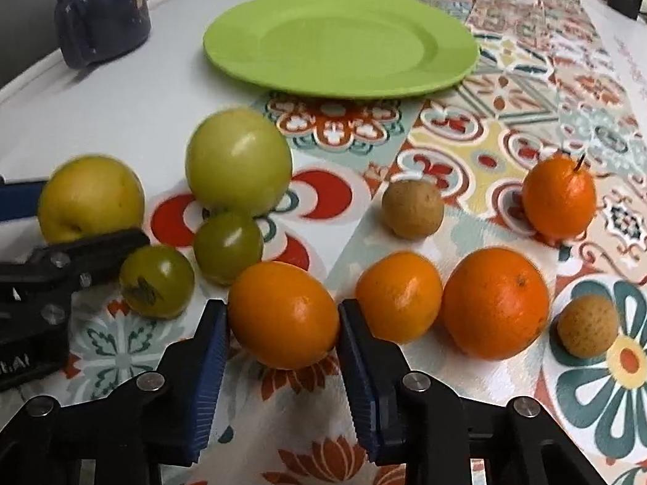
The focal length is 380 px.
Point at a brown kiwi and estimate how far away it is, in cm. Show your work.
Pixel: (414, 209)
Opposite edges: (410, 178), (414, 241)
Span in pixels = √((414 − 410)² + (241 − 178)²) = 63 px
True span ≈ 2.6 cm
Distance = focal length × true span / span in pixels = 380 × 2.6 / 63 = 15.7 cm
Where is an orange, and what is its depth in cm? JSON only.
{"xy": [283, 314], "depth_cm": 10.2}
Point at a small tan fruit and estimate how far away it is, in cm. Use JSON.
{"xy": [586, 326], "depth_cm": 10.4}
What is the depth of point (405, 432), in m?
0.063
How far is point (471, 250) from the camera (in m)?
0.156
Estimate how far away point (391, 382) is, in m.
0.076
